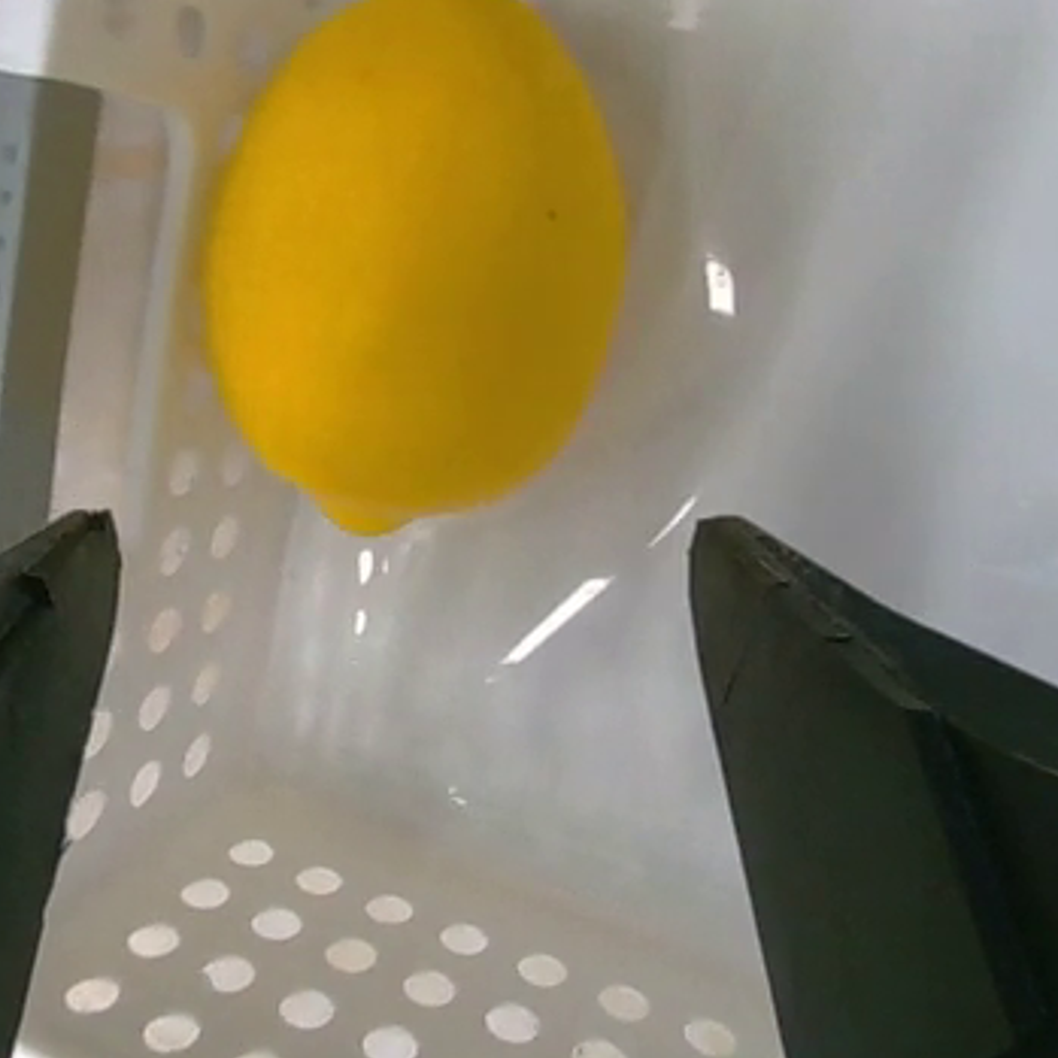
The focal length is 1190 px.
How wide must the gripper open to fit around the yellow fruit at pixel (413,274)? 6.4 cm wide.
